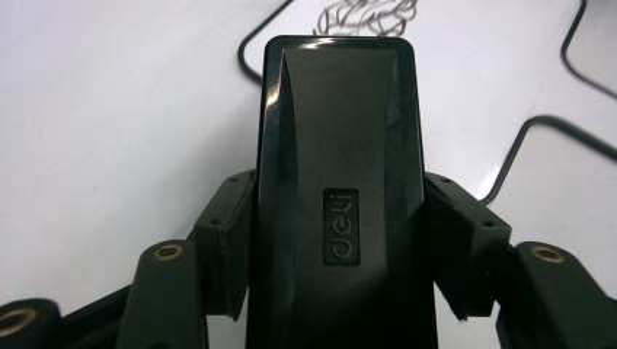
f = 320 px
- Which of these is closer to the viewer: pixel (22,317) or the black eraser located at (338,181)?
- Looks like pixel (22,317).
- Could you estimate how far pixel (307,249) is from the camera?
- Approximately 7.7 centimeters.
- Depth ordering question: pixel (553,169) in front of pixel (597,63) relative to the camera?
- Yes
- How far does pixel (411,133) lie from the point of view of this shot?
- 8.6 centimeters, roughly.
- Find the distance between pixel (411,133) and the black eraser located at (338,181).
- I get 2.4 centimeters.
